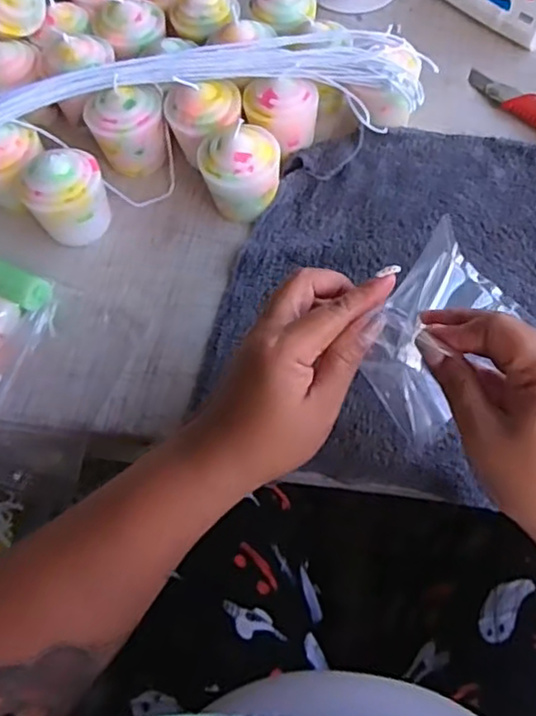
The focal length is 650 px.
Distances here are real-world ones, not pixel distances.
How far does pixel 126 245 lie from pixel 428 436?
0.261 meters

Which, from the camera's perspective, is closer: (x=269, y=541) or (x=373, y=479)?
(x=373, y=479)

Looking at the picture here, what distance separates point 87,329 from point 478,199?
0.302 metres

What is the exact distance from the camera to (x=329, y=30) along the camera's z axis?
0.474m

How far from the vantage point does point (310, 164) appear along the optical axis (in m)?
0.497

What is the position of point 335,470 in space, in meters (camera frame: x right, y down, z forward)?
(0.043, 0.064, 0.416)

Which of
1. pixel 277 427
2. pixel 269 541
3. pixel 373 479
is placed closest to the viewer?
pixel 277 427

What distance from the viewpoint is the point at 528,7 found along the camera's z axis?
52.0 cm

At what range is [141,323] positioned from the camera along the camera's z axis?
46.6 cm

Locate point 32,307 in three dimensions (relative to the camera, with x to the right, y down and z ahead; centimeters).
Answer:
(-16.1, -4.0, 46.8)

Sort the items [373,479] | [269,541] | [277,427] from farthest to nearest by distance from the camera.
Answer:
[269,541], [373,479], [277,427]

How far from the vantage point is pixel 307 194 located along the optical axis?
493mm

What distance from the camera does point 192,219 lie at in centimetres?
50.3

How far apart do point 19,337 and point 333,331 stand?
23.3 centimetres

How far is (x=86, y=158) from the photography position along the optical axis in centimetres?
46.3

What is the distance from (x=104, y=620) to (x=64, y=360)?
6.67 inches

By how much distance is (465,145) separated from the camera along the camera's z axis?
0.499 m

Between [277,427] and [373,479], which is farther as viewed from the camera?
[373,479]

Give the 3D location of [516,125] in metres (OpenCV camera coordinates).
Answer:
(0.208, -0.196, 0.504)

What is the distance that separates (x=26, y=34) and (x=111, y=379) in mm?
295

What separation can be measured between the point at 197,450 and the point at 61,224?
0.682 ft

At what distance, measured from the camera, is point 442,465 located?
0.403 metres
